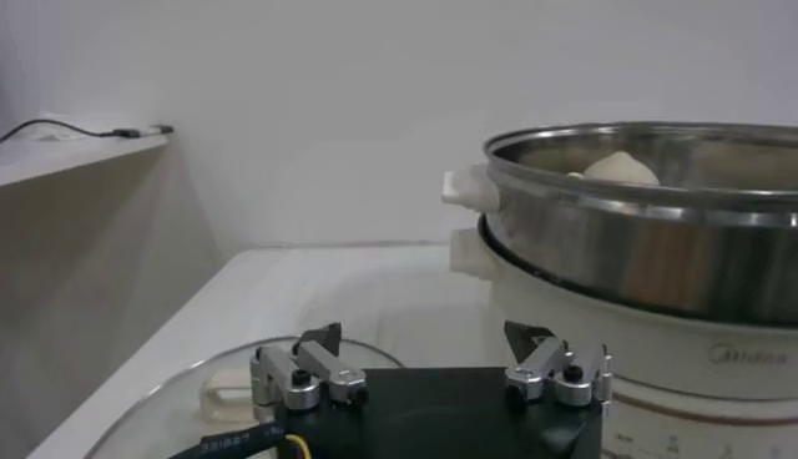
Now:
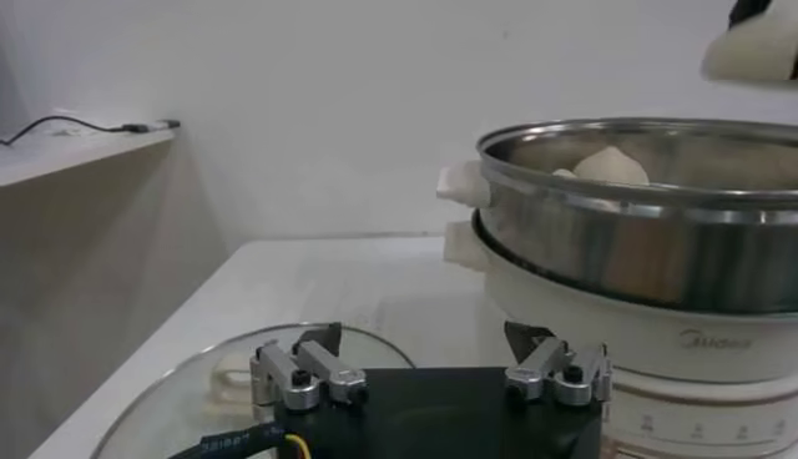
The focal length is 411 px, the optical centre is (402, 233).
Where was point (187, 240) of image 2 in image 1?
[180, 248]
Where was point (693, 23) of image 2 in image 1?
[697, 27]
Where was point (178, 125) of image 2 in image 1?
[172, 130]
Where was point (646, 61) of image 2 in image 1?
[649, 66]
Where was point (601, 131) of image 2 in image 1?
[611, 136]
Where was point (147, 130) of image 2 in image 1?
[139, 135]
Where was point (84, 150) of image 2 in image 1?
[71, 154]
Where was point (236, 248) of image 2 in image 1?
[230, 257]
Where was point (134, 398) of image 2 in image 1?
[117, 416]
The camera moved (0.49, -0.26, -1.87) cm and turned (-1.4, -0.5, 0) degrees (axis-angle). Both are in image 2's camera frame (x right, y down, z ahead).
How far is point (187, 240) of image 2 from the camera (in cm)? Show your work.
In image 1: (180, 248)
Lens distortion: small
Corrected for the turn = (180, 248) rotated by (1.4, 0.5, 0) degrees = (185, 238)
Parallax in x = 185 - 187 = -2 px, too small to triangulate
Depth: about 76.0 cm
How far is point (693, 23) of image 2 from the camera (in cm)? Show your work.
In image 1: (697, 27)
Lens distortion: small
Corrected for the turn = (697, 27) rotated by (1.4, 0.5, 0) degrees = (706, 13)
Parallax in x = 706 - 693 = 13 px
Pixels from centre = 706 - 402 = 304 px
Depth = (focal length * move right - pixels from centre * move ahead) / parallax = (411 * 0.49 - 304 * (-1.87)) / 13 = (201.39 - (-568.48)) / 13 = 769.87 / 13 = 59.2 cm
